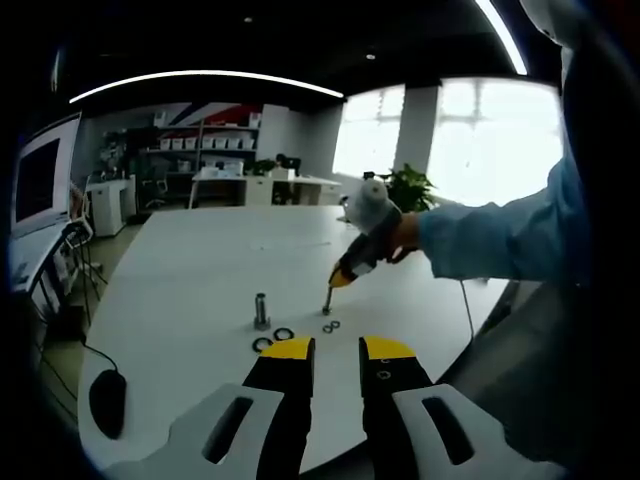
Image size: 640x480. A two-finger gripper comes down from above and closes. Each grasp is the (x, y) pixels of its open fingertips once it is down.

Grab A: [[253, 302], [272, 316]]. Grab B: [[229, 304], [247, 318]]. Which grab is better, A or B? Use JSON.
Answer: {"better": "A", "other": "misses"}

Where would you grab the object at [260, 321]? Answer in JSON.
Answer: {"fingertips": [[243, 308], [279, 310]]}

